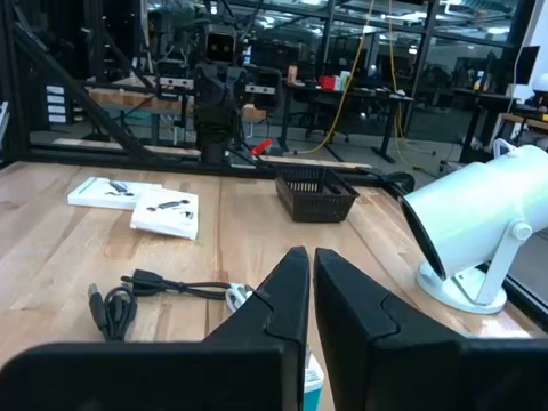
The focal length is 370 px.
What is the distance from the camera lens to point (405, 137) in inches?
175.92

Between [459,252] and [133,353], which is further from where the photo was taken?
[459,252]

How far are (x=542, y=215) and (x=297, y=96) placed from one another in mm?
3810

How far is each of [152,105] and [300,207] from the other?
1.359m

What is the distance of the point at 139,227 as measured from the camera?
19.02 inches

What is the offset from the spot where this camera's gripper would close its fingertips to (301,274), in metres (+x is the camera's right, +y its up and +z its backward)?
(-0.007, 0.002, 0.022)

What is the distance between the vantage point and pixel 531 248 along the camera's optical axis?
8.607ft

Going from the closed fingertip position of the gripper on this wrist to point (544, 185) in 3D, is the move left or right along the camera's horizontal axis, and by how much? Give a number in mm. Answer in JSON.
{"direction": "right", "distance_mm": 260}

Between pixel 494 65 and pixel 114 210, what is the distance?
4.648 m

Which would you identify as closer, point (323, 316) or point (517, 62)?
point (323, 316)

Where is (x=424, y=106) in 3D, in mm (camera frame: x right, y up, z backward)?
(1793, 1181, -4397)

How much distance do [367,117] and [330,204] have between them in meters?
3.905

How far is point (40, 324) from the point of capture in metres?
0.324

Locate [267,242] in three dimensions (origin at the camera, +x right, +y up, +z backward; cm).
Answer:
(-0.9, -5.1, -51.5)

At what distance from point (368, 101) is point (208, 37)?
3920 millimetres

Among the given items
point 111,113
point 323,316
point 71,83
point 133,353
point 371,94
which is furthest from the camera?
point 371,94

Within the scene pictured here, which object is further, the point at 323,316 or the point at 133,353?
the point at 323,316

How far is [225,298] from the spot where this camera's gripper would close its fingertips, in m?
0.296

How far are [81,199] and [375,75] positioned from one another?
13.741ft

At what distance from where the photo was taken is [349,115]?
4.220 metres

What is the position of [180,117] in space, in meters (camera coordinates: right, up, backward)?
(-0.410, 0.390, -1.652)

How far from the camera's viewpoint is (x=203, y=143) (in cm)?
74.1

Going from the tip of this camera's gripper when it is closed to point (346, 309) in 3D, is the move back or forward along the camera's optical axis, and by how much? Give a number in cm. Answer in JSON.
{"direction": "back", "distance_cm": 3.4}

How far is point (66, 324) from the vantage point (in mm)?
328

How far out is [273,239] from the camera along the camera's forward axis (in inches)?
20.79

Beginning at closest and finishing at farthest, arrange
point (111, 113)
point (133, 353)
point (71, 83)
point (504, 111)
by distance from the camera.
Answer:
point (133, 353) < point (71, 83) < point (111, 113) < point (504, 111)

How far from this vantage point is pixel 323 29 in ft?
13.398
